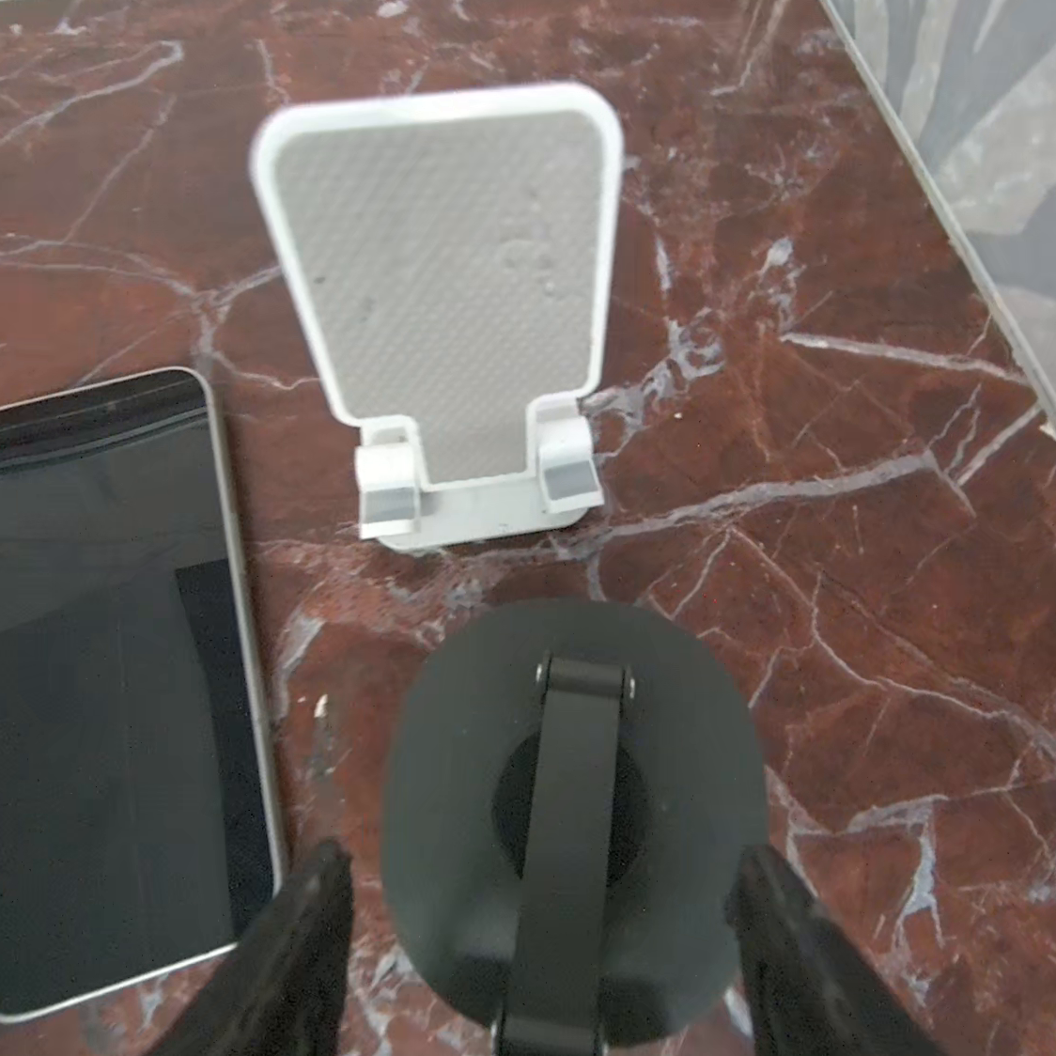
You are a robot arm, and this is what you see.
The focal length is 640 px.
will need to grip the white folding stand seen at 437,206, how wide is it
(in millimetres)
Approximately 66 millimetres
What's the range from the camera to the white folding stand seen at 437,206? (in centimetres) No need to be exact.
Approximately 12 centimetres
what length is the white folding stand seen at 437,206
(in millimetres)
Approximately 105 millimetres
